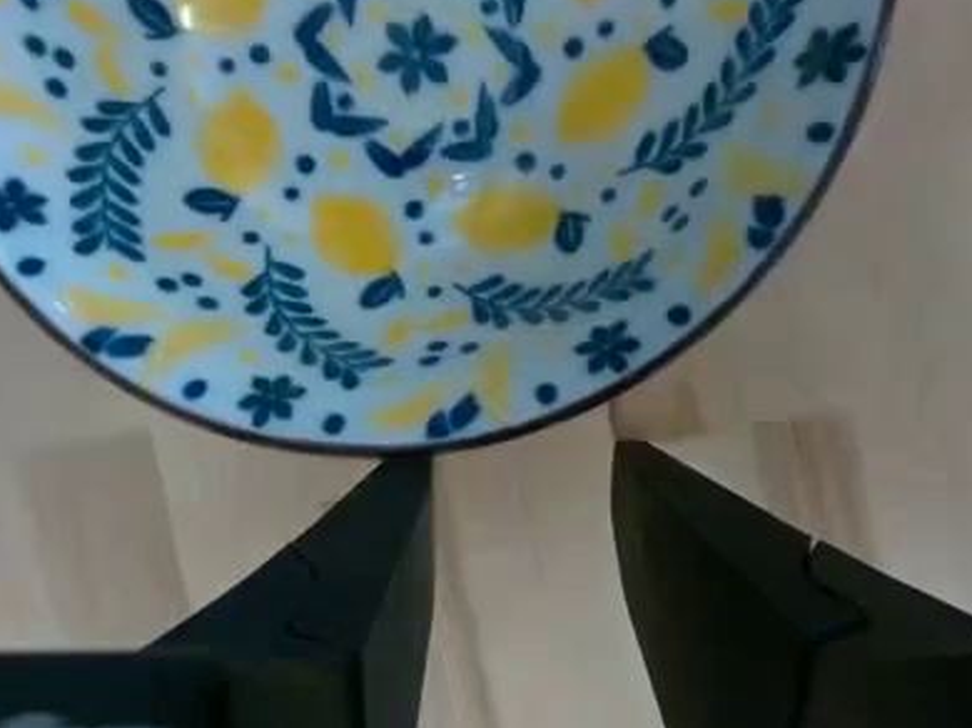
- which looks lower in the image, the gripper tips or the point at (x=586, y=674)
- The point at (x=586, y=674) is lower in the image.
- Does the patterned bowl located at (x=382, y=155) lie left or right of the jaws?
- The answer is left.
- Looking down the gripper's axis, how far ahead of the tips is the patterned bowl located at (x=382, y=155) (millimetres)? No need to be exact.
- Roughly 47 mm.
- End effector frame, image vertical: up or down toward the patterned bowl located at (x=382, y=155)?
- Move the hand up.
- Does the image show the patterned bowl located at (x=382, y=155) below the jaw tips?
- No.
